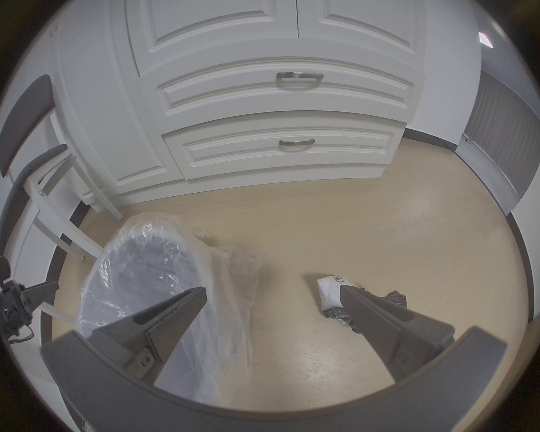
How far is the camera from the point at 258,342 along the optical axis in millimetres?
251

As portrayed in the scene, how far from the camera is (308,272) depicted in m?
0.34

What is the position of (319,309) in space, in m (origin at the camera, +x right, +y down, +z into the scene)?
(0.112, 0.208, 0.284)

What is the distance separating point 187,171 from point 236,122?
0.804ft

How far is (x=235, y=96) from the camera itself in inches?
11.18

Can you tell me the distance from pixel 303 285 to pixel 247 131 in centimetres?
43.2

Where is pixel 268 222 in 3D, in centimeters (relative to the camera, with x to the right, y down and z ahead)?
(-0.3, 1.8, 44.3)

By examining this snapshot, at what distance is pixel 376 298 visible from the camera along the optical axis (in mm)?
62

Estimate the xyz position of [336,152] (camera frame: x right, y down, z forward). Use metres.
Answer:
(0.221, -0.212, 0.433)

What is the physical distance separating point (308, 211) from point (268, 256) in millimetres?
194

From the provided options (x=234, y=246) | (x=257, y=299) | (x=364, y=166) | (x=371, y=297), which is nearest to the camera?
(x=371, y=297)

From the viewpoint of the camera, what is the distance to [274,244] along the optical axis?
15.63 inches

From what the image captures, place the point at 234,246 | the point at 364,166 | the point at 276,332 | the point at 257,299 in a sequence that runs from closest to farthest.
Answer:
1. the point at 276,332
2. the point at 257,299
3. the point at 234,246
4. the point at 364,166

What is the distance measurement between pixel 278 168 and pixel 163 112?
0.40 meters

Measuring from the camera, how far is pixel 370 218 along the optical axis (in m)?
0.42

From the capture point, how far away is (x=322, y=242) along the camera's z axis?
0.39 m

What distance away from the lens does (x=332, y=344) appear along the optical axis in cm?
23.3

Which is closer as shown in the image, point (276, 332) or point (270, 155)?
point (276, 332)

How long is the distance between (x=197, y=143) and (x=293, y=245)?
1.351 feet

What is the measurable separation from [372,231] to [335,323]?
288 millimetres

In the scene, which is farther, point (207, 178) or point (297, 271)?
point (207, 178)

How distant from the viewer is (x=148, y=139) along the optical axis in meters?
0.34
